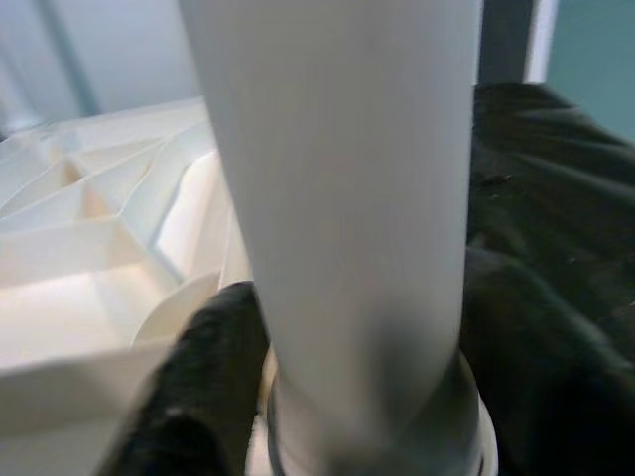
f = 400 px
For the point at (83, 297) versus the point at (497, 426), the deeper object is the point at (83, 297).
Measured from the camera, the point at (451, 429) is 7 cm away.
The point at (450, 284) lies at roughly 6 cm from the camera.
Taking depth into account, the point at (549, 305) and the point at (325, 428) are 4 cm apart.
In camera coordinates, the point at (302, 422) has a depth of 7 cm.
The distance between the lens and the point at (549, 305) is 6 cm.
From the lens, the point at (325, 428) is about 7 cm away.
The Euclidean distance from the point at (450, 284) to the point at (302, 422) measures 4 cm.
